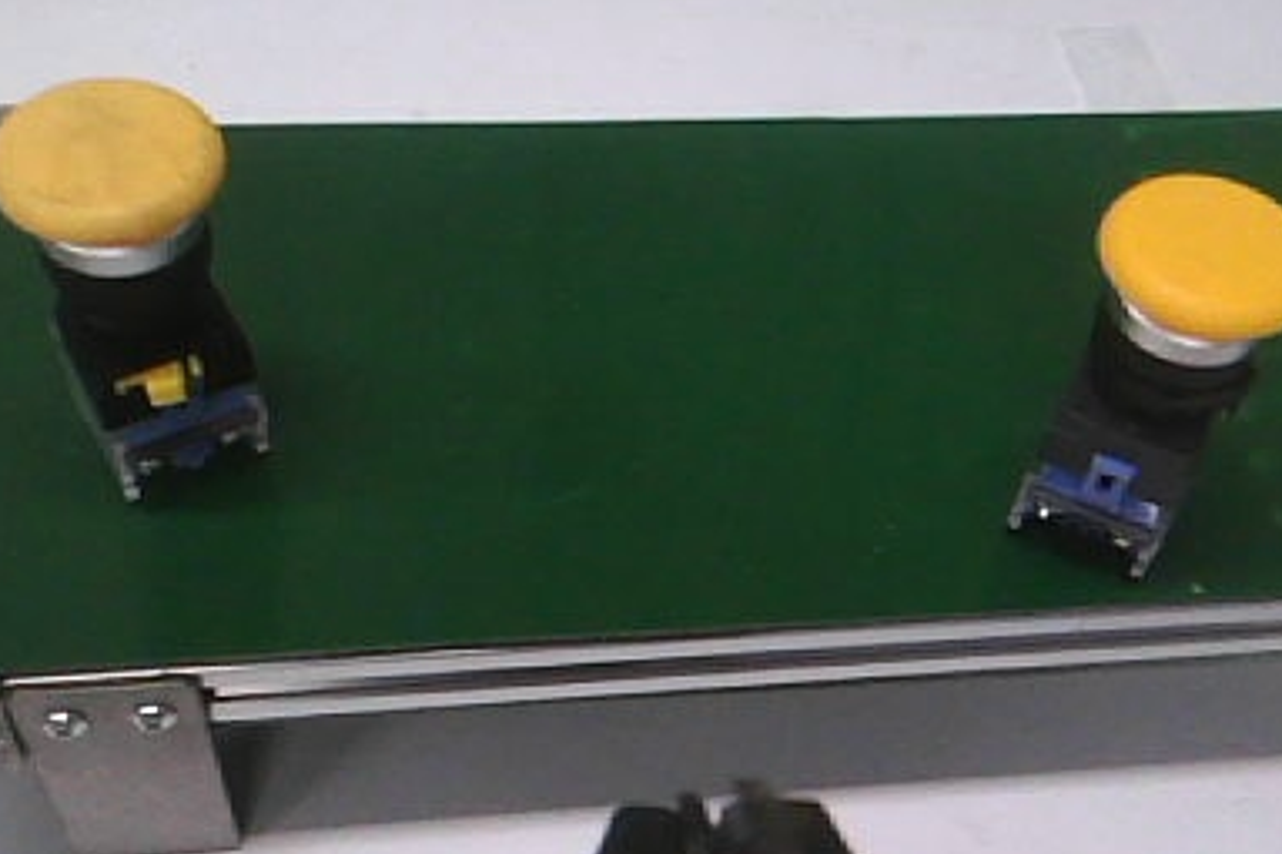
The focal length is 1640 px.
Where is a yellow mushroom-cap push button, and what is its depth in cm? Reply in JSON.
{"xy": [105, 165], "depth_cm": 27.2}
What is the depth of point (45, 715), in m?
0.303
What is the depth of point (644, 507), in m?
0.333
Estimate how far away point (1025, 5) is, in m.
0.556
